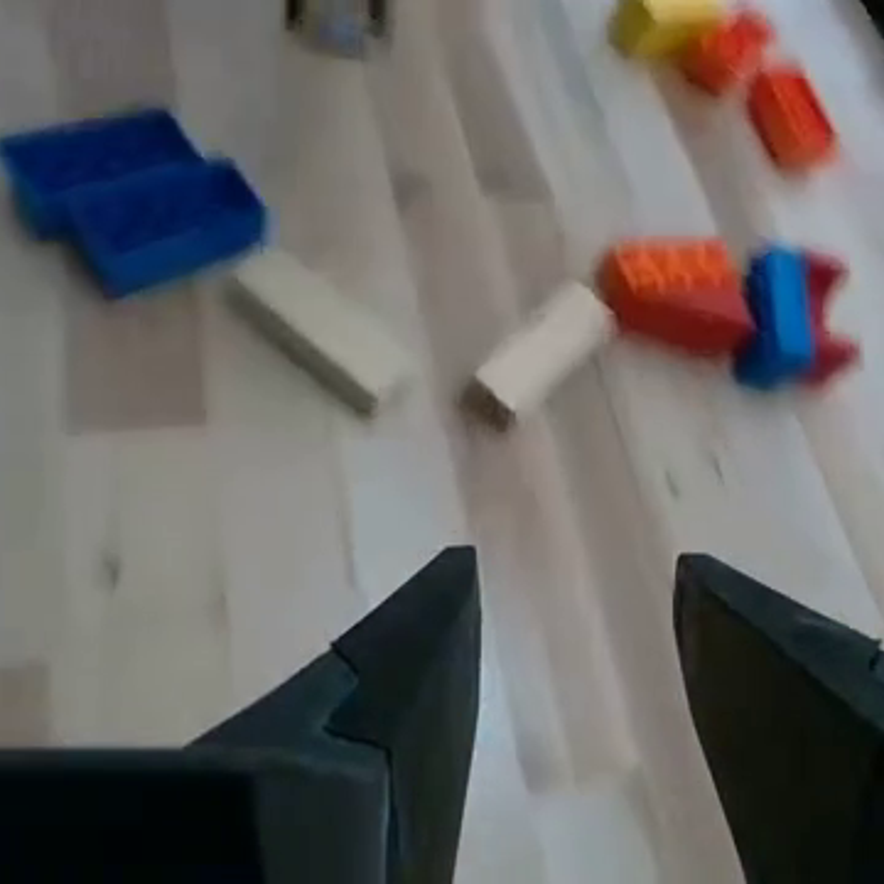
<question>Tap the orange block located at <669, 278> on its right side, camera view. Does the orange block located at <669, 278> end up closer or farther, relative to the blue block located at <67, 158>?</question>
<answer>closer</answer>
<question>If you reflected this image in a mirror held along its bottom edge, would the reflection show the orange block located at <669, 278> to the right or left of the blue block located at <67, 158>?</question>
<answer>right</answer>
